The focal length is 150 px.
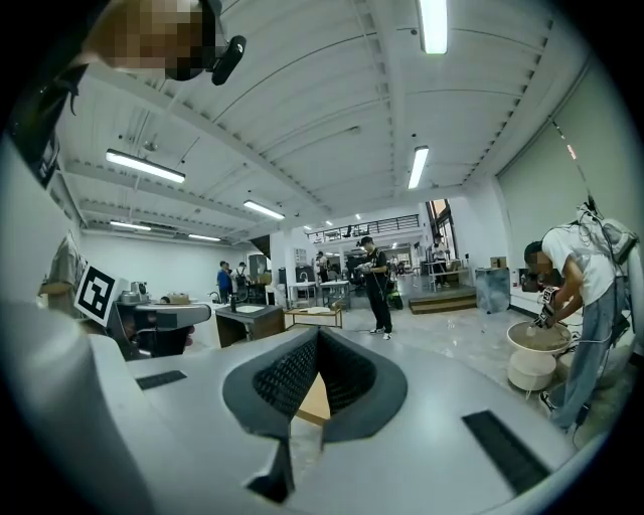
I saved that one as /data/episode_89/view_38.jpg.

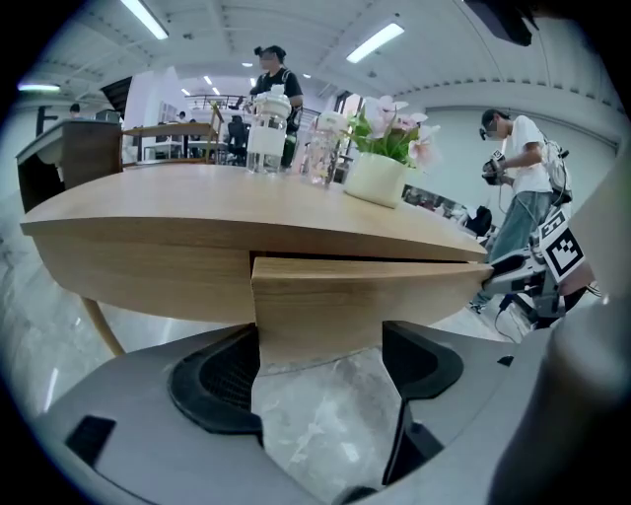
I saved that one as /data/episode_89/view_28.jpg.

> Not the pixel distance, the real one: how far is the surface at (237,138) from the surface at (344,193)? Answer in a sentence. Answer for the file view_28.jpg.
The surface at (344,193) lies at a distance from the surface at (237,138) of about 3.95 m.
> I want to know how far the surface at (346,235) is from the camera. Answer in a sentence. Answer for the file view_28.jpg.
The depth of the surface at (346,235) is 0.08 m.
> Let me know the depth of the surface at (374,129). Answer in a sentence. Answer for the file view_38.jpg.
The estimated depth of the surface at (374,129) from the camera is 1.58 m.
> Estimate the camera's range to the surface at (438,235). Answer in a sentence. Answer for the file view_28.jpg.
Along the camera's viewing axis, the surface at (438,235) is 0.15 m out.
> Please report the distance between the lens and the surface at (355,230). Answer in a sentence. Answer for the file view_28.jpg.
From where the picture was taken, the surface at (355,230) is about 0.08 m away.
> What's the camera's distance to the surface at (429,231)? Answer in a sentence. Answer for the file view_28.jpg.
The camera is separated from the surface at (429,231) by 0.15 m.
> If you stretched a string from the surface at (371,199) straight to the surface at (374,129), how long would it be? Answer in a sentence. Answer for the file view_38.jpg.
The straight-line distance between the surface at (371,199) and the surface at (374,129) is 2.19 m.
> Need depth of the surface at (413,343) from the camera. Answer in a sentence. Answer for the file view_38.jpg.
The depth of the surface at (413,343) is 1.73 m.
